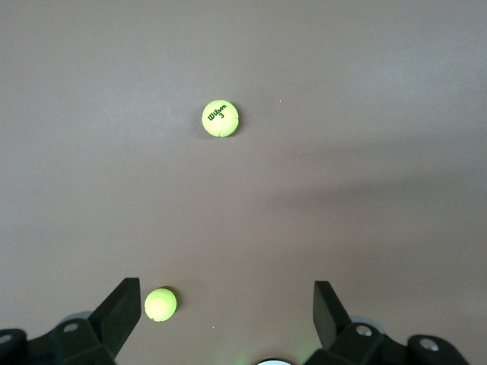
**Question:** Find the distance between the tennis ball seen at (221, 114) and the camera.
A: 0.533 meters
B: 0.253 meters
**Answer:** A

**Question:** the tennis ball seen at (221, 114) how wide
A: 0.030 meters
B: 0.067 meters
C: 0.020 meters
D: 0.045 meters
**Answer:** B

